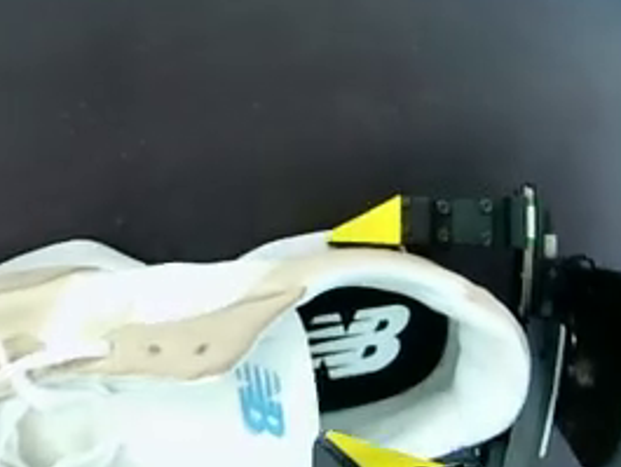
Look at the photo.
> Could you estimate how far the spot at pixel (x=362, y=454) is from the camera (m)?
0.102 m
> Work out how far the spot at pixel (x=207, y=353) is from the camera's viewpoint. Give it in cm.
13.4 cm
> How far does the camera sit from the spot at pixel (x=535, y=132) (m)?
0.293 m
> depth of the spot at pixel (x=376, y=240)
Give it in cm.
21.4 cm
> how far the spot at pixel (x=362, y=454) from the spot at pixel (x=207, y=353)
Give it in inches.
2.1 in
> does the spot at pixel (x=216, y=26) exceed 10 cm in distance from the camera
yep
